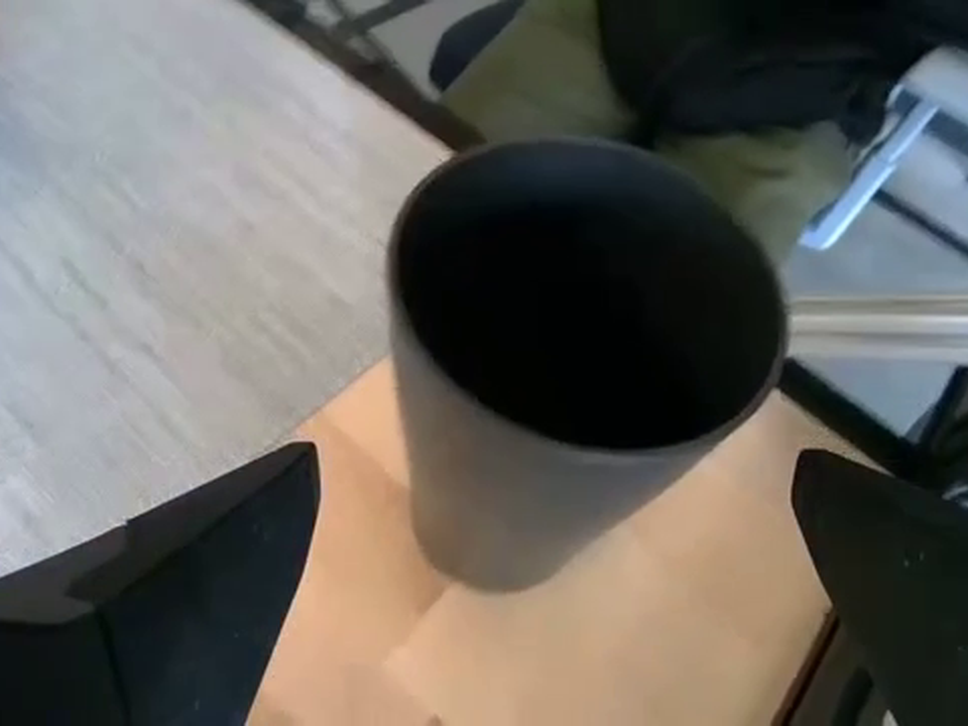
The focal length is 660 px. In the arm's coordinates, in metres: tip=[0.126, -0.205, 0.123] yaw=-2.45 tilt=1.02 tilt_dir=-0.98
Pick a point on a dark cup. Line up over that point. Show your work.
Dark cup: pixel (583, 285)
Spot straight below the gripper: (571, 482)
Offset right in the image ~ 0.013 m
Offset up in the image ~ 0.074 m
Image right, in the arm's axes = (cos(yaw), sin(yaw)) = (cos(-2.45), sin(-2.45)) = (-0.770, -0.638)
Image up, in the arm's axes = (-sin(yaw), cos(yaw)) = (0.638, -0.770)
Move = offset right * image right + offset up * image up = 0.013 * (-0.770, -0.638) + 0.074 * (0.638, -0.770) = (0.037, -0.065) m
New position = tip + move = (0.126, -0.205) + (0.037, -0.065) = (0.163, -0.270) m
Length of the move = sqrt(0.037**2 + (-0.065)**2) = 0.075 m
Lined up before moving (within 0.02 m)? 0.075 >= 0.02, so no
